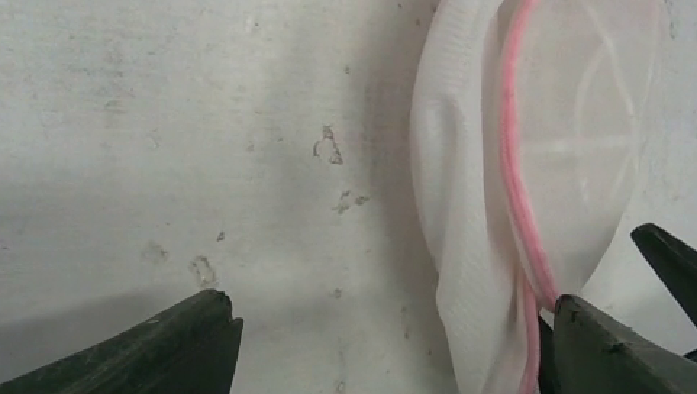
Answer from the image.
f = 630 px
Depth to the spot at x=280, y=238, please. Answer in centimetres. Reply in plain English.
From where the picture was taken, the spot at x=280, y=238 is about 21.0 cm away.
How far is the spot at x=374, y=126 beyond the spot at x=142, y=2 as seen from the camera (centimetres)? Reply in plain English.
Behind the spot at x=142, y=2, at a greater camera distance, sits the spot at x=374, y=126, by 5.4 cm.
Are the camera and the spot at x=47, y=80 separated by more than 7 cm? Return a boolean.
true
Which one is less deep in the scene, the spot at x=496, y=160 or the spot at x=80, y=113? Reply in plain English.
Out of the spot at x=496, y=160 and the spot at x=80, y=113, closest to the camera is the spot at x=80, y=113.
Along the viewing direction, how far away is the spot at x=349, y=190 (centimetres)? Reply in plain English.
The spot at x=349, y=190 appears at a camera distance of 22.7 cm.
